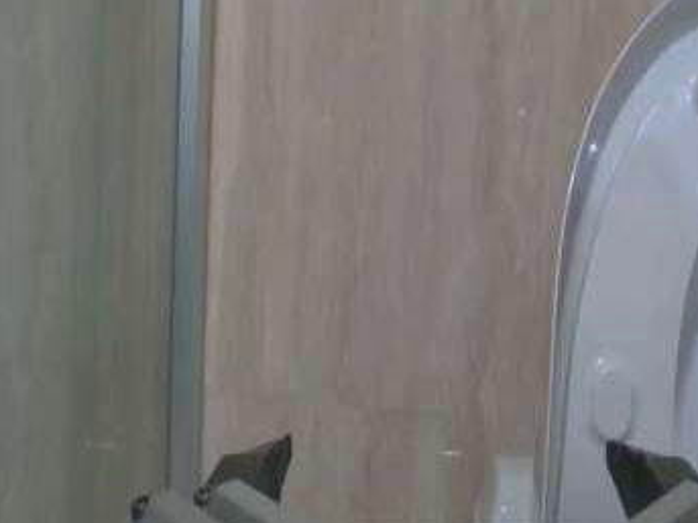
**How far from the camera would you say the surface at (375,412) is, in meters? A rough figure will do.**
0.88 m

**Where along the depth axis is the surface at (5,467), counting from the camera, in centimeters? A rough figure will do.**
86 cm

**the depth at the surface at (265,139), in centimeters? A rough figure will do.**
90 cm

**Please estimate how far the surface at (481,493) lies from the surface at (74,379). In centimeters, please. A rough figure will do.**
52 cm

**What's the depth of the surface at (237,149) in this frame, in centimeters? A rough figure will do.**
91 cm

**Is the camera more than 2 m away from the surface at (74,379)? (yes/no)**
no

